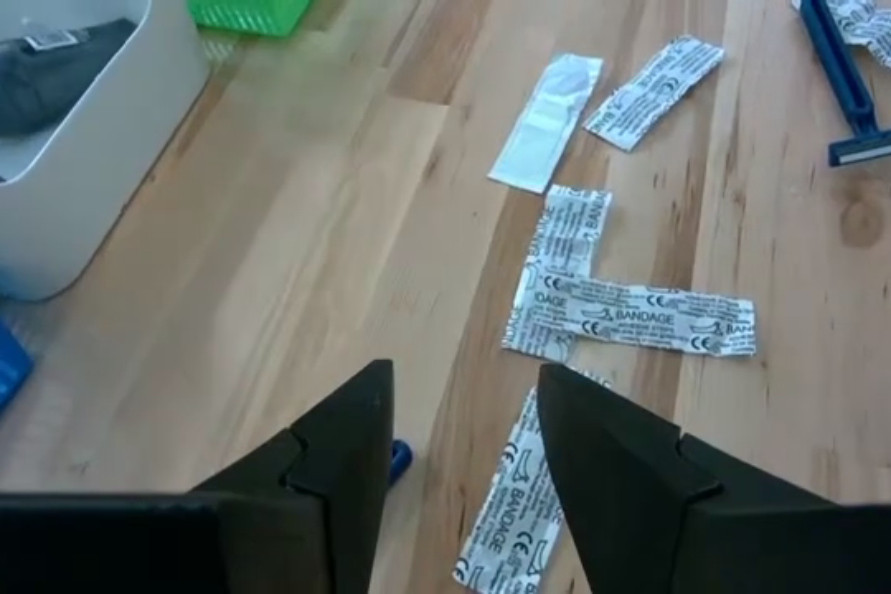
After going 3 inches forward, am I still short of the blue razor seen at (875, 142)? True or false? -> True
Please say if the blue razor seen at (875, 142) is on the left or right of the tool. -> Right
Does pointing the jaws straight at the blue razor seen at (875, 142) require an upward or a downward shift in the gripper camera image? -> Up
